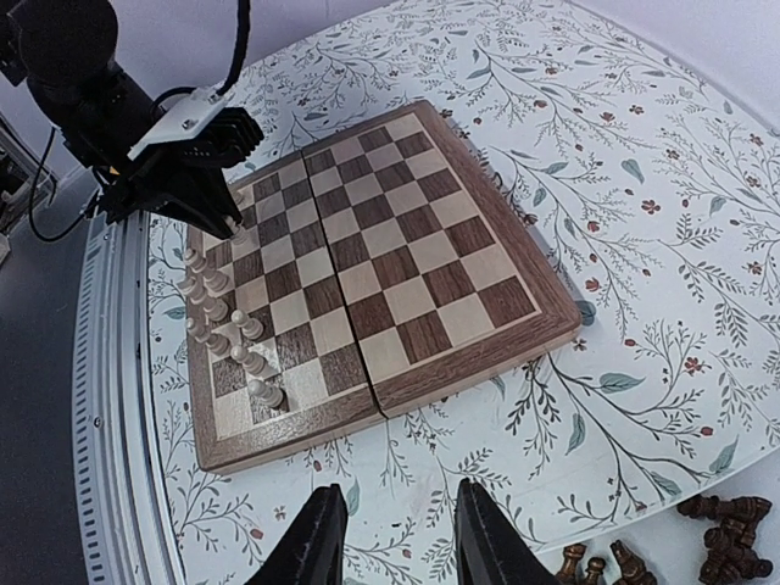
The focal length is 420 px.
Along the tool axis, the board at pixel 396,285 sits beyond the tool tip by 20.7 cm.
Relative to the end effector, the pale cream chessman at pixel 252,329 falls on the left.
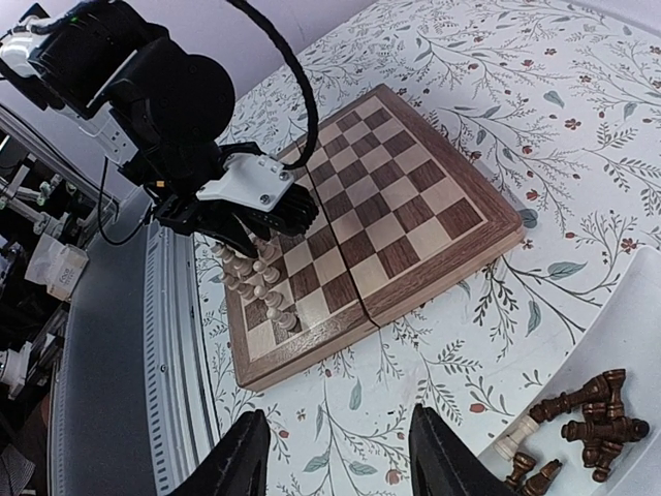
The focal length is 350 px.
Along the tool axis, the board at pixel 411,221 sits beyond the tool tip by 21.6 cm.
Relative to the end effector, the white tray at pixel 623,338 falls on the right.
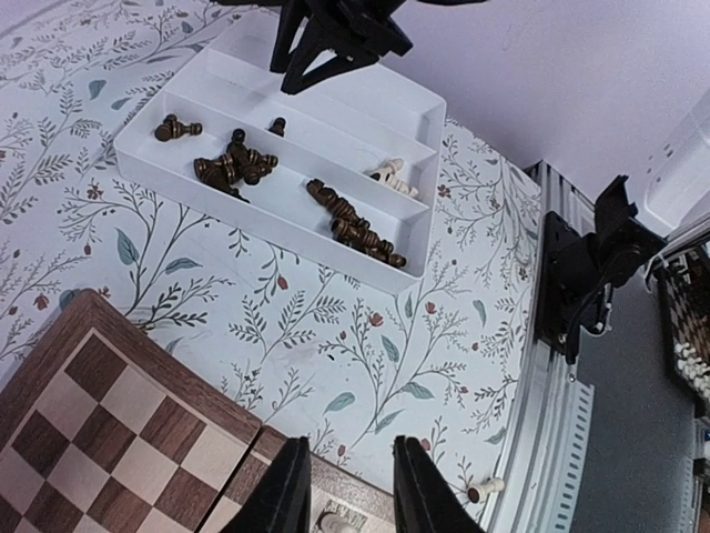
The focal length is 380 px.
Along the tool axis, the white tray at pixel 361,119 sits beyond the tool tip by 32.7 cm.
